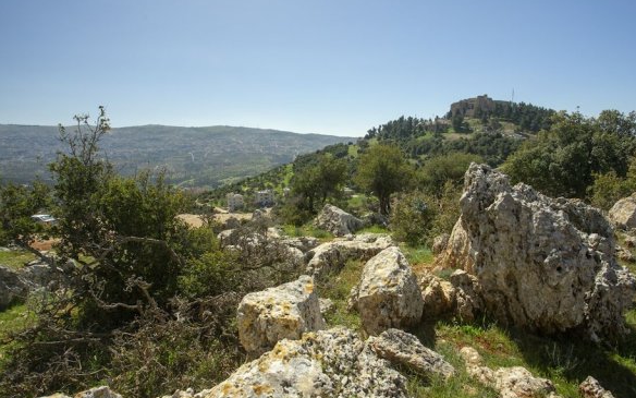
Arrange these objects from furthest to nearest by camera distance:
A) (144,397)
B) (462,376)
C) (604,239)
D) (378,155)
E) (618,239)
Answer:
(378,155) → (618,239) → (604,239) → (144,397) → (462,376)

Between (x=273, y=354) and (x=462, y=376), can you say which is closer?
(x=273, y=354)

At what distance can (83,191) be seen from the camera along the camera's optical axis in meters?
11.7

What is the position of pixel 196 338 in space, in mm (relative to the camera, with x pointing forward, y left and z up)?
(7907, 2696, -3110)

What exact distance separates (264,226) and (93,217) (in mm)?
6240

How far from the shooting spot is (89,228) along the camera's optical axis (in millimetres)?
11484

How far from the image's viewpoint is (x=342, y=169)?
140ft

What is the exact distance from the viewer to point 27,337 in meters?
9.25

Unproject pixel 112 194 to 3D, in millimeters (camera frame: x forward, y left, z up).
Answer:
(11585, 6572, 128)

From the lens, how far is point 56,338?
371 inches

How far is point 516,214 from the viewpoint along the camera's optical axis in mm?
7812

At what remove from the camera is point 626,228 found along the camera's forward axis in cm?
1853

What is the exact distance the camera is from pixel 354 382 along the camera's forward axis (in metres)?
3.95

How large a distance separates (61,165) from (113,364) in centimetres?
708

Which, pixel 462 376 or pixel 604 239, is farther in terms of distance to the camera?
pixel 604 239

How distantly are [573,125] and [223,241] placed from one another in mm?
40740

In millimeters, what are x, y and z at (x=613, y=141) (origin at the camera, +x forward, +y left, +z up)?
(34006, -29184, 5674)

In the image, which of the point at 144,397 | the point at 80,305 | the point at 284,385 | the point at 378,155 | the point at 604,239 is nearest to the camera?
the point at 284,385

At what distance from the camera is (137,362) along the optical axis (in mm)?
7381

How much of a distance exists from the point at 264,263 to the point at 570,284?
8.51 meters

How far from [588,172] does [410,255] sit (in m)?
30.3

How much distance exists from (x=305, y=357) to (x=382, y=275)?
4454 mm

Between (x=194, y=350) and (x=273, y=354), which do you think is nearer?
(x=273, y=354)
